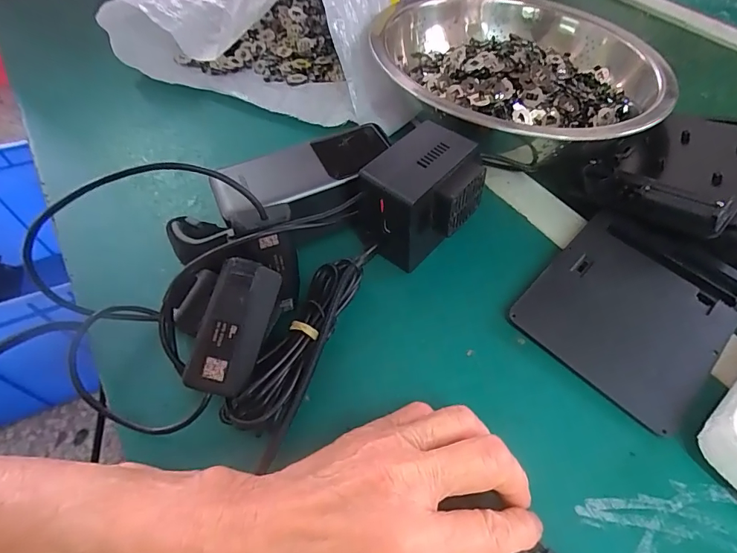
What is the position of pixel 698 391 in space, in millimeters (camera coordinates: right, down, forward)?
(193, 67, 238)

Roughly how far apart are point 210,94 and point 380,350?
0.337m

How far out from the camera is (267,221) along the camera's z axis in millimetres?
252

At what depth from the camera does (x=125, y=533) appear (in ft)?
0.649

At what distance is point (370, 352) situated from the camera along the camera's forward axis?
282mm

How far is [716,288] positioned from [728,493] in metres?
0.126

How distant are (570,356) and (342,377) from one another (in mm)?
141

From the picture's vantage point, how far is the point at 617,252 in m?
0.290

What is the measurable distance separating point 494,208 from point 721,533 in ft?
0.782

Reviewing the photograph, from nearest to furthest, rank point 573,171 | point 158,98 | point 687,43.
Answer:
point 573,171, point 158,98, point 687,43

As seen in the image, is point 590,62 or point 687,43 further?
point 687,43

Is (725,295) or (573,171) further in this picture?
(573,171)

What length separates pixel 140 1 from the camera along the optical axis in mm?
443

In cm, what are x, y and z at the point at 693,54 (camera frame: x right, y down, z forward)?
(42.2, -28.8, 50.1)

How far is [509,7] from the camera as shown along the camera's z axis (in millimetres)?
420

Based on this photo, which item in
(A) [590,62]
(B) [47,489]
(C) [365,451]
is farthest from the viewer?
(A) [590,62]

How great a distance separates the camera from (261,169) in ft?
1.010

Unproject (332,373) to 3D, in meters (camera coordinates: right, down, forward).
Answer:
(-0.020, 0.058, 0.276)

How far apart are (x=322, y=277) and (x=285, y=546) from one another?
0.154 m

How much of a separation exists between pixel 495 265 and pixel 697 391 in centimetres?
14.0

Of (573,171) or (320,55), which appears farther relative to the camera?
(320,55)

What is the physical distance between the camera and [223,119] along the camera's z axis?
0.458 meters

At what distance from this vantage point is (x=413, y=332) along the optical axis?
0.284 metres
